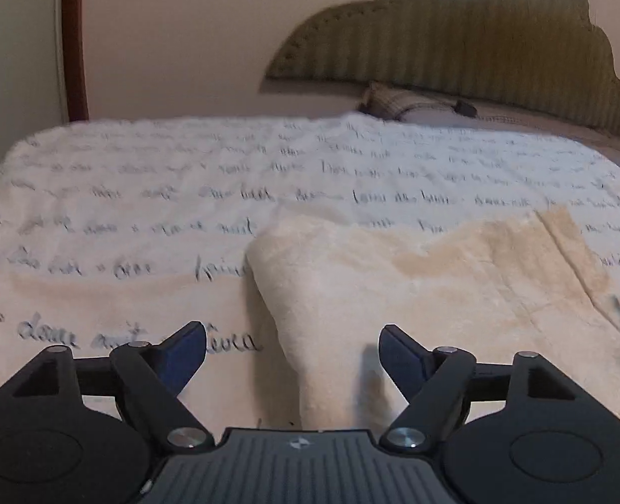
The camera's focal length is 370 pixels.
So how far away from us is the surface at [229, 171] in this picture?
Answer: The surface at [229, 171] appears at a camera distance of 41.8 cm.
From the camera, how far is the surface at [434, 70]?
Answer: The surface at [434, 70] sits 132.3 cm from the camera.
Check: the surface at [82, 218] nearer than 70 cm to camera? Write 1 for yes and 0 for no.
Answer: 1
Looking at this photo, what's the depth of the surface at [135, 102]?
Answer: The surface at [135, 102] lies at roughly 128.0 cm from the camera.
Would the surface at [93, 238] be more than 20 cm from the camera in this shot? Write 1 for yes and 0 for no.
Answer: 1
